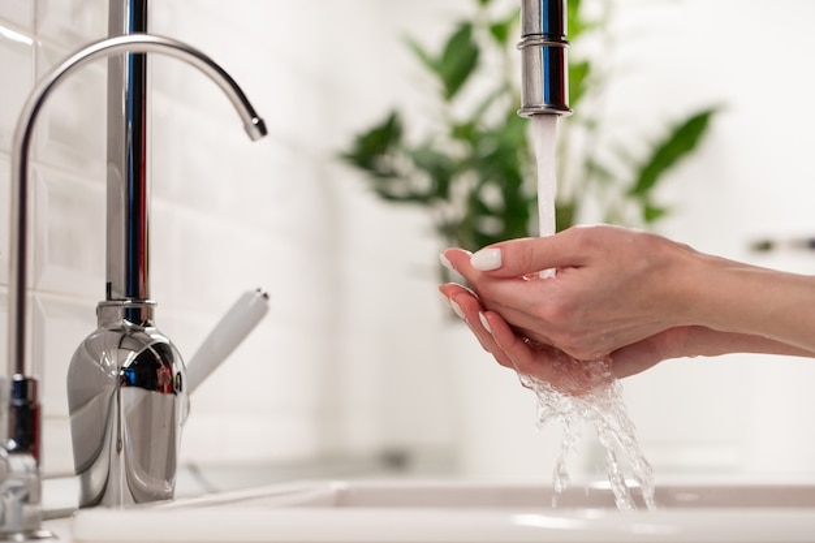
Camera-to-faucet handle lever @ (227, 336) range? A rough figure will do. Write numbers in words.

five feet

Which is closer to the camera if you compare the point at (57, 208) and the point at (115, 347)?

the point at (115, 347)

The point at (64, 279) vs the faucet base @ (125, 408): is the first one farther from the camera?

yes

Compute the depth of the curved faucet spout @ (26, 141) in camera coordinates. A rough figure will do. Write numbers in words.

four feet

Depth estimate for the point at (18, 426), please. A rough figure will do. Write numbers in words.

four feet

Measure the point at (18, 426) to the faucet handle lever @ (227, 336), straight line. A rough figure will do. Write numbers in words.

one foot

